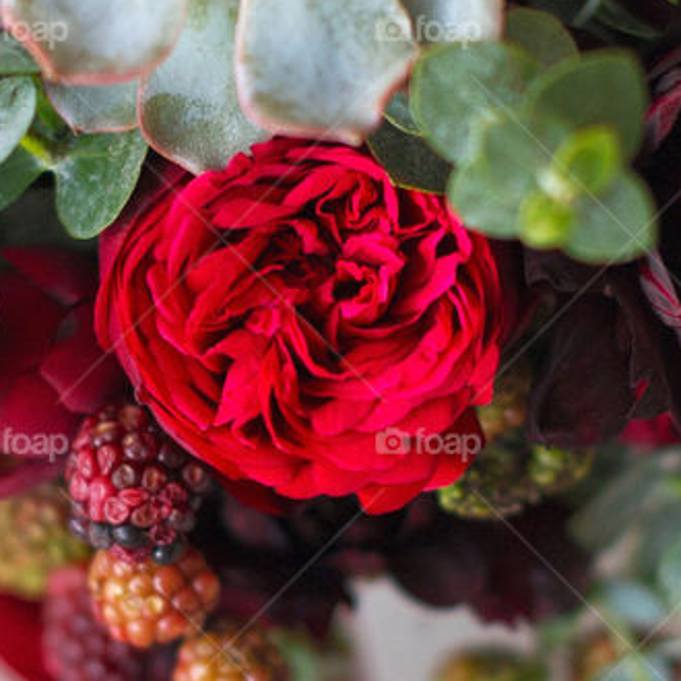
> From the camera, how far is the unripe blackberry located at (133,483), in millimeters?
roughly 308 mm
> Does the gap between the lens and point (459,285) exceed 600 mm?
nope
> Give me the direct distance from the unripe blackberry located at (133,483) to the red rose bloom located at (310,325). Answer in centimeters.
roughly 3.7 cm
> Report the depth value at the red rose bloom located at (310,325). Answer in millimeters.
roughly 293 mm
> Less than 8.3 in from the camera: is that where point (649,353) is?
nope
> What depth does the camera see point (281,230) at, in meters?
roughly 0.294 m
